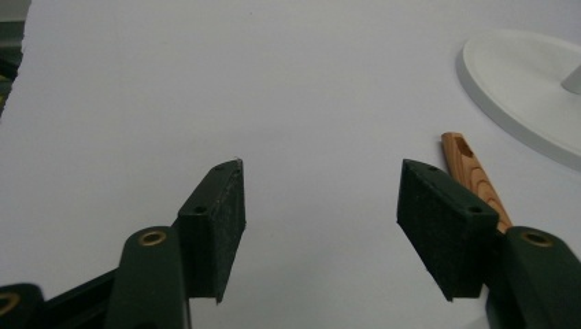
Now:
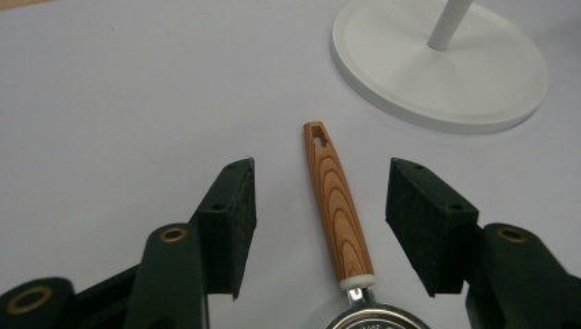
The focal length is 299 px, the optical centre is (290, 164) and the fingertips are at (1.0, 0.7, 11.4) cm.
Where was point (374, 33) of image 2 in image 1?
[505, 65]
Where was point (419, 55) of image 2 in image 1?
[554, 94]
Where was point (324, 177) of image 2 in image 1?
[476, 187]
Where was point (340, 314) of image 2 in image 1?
out of view
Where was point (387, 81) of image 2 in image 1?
[522, 110]
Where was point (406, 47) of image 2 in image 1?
[539, 84]
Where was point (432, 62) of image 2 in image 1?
[567, 102]
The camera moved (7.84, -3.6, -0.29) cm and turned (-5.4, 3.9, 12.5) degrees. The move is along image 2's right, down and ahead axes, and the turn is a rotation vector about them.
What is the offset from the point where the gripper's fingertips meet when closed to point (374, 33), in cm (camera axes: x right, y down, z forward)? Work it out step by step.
Same point in image 1: (505, 65)
Lens distortion: small
Without the rotation = (505, 65) rotated by (5.4, -3.9, -12.5) degrees = (455, -5)
Parallax in x = 455 - 374 = 81 px
Pixels from centre = 455 - 290 = 165 px
Depth = (focal length × move right - pixels from centre × move ahead) / parallax = (299 × 7.84 - 165 × (-0.29)) / 81 = (2344.16 - (-47.85)) / 81 = 2392.01 / 81 = 29.5 cm
Right of the camera ≈ 8.4 cm
Down from the camera ≈ -13.1 cm
From the fingertips = (right, down, depth) - fingertips = (8.4, -13.1, 29.5) - (1.0, 0.7, 11.4) = (7.4, -13.8, 18.1) cm
Between the fingers? no
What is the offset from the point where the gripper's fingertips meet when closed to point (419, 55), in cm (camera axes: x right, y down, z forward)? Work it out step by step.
Same point in image 1: (554, 94)
Lens distortion: small
Without the rotation = (554, 94) rotated by (5.4, -3.9, -12.5) degrees = (505, 15)
Parallax in x = 505 - 419 = 86 px
Pixels from centre = 505 - 290 = 215 px
Depth = (focal length × move right - pixels from centre × move ahead) / parallax = (299 × 7.84 - 215 × (-0.29)) / 86 = (2344.16 - (-62.35)) / 86 = 2406.51 / 86 = 28.0 cm
Right of the camera ≈ 12.2 cm
Down from the camera ≈ -10.3 cm
From the fingertips = (right, down, depth) - fingertips = (12.2, -10.3, 28.0) - (1.0, 0.7, 11.4) = (11.2, -11.0, 16.6) cm
Between the fingers? no
